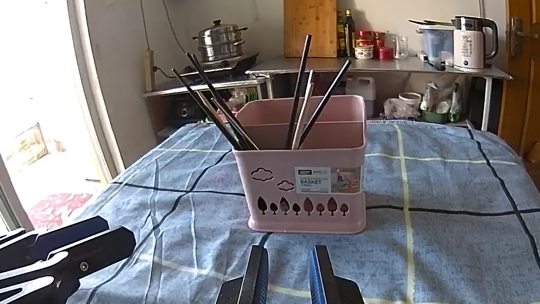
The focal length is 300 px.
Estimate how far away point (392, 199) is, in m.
0.398
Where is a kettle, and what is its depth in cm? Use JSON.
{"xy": [470, 56], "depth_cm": 101.9}
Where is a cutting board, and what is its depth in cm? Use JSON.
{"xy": [308, 4], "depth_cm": 148.7}
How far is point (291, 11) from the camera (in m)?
1.539
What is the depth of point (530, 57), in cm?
97.7
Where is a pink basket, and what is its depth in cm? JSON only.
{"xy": [308, 189], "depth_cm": 34.1}
